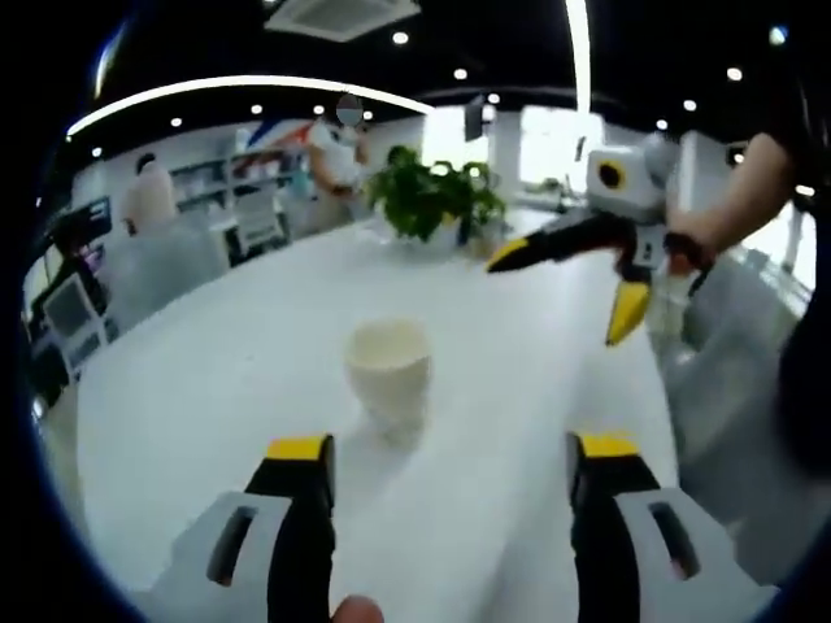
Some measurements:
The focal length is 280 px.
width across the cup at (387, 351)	2.6 in
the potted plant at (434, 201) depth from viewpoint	26.1 in
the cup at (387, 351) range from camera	9.7 in
